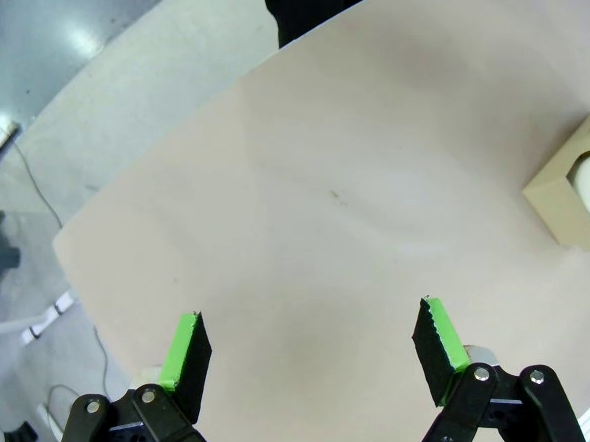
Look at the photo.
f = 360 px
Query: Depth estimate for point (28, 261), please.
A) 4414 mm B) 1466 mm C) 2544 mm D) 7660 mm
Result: B
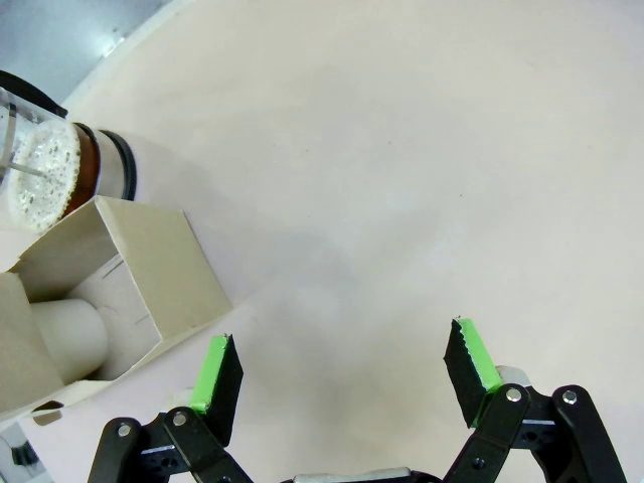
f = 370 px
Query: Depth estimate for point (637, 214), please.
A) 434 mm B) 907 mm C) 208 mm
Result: C
